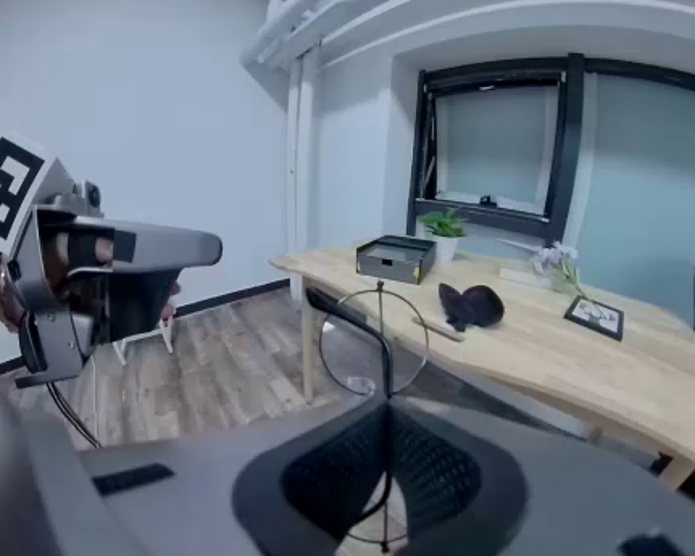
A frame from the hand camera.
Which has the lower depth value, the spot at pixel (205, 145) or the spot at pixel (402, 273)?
the spot at pixel (402, 273)
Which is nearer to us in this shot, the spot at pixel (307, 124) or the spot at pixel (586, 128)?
the spot at pixel (586, 128)
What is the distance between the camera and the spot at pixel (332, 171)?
5.7 feet
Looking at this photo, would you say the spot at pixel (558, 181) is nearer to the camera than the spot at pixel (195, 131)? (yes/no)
yes
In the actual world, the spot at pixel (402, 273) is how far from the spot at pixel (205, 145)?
6.1 feet
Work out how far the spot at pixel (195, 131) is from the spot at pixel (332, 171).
3.6 feet
